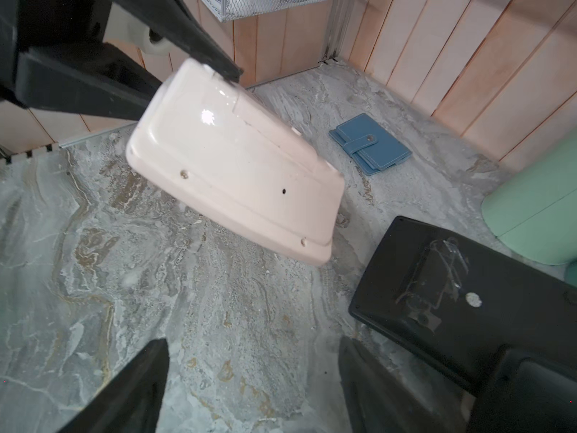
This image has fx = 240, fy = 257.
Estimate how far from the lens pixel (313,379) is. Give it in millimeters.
230 millimeters.
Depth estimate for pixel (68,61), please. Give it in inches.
3.4 inches.
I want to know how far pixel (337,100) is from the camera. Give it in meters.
0.489 meters.
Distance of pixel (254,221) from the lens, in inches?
4.6 inches.
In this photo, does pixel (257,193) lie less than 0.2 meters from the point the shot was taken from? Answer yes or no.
Yes.
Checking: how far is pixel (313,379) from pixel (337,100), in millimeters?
442 millimeters.
